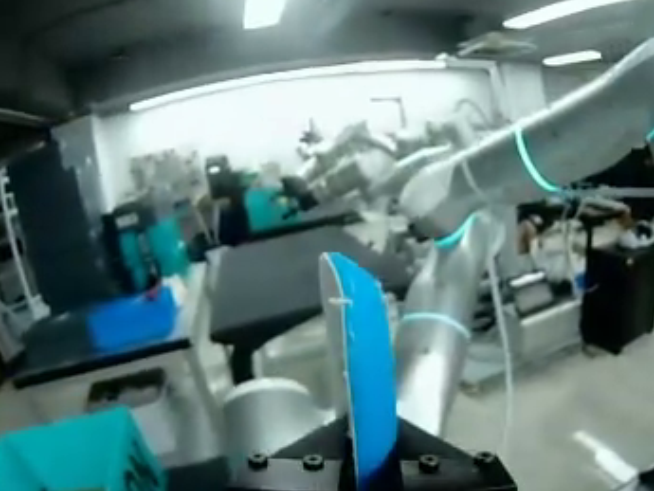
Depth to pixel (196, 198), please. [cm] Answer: 607.6 centimeters
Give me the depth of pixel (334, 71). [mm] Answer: 5963 millimeters
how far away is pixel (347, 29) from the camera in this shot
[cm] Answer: 551.0 centimeters
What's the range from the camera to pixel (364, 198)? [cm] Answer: 145.6 centimeters
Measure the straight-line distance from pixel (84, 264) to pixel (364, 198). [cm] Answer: 119.8 centimeters
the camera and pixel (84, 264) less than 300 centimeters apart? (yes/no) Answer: yes
